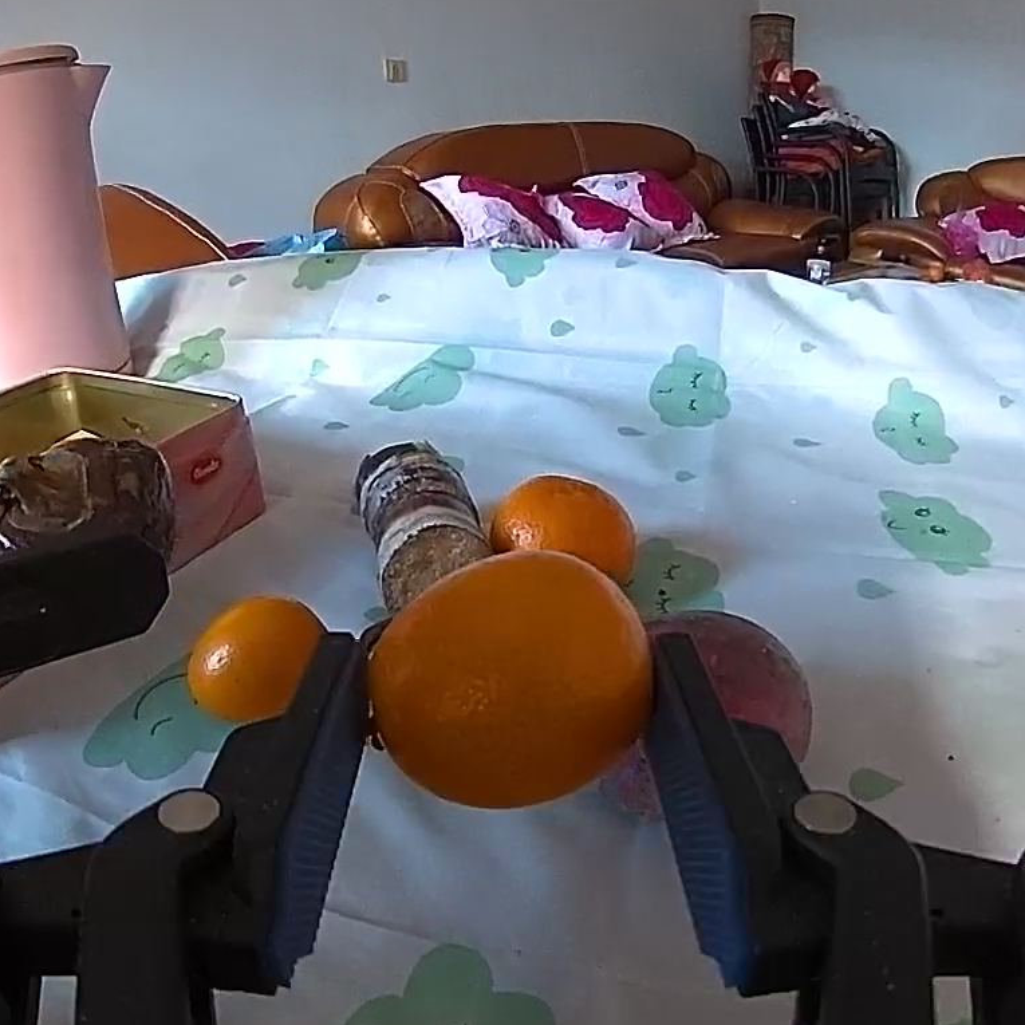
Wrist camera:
<question>Is the pink kettle's pixel x-coordinate greater than half the image width? Return JSON.</question>
<answer>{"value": "no"}</answer>
<question>For a time-of-flight sensor at the lens, would the pink kettle or the dimpled round orange at pixel (515, 677) return its echo later? Answer the pink kettle or the dimpled round orange at pixel (515, 677). Return JSON.</question>
<answer>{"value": "the pink kettle"}</answer>
<question>To tow the pink kettle closer to the centre of the photo, which side of it should the rope be tied to, right or left? Return JSON.</question>
<answer>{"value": "right"}</answer>
<question>If you scatter-plot the objects' pixel coordinates on matplotlib's default y-up axes without inverting them, which of the pink kettle or the dimpled round orange at pixel (515, 677) is plotted higher? Return JSON.</question>
<answer>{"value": "the dimpled round orange"}</answer>
<question>Plotting raw top-origin pixel (x, y) centers on a standard y-up chart, which point sits nearer the chart's top, the pink kettle or the dimpled round orange at pixel (515, 677)? Return JSON.</question>
<answer>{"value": "the dimpled round orange"}</answer>
<question>With equal real widths, which would appear wider in the image: the pink kettle or the dimpled round orange at pixel (515, 677)? Return JSON.</question>
<answer>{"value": "the dimpled round orange"}</answer>
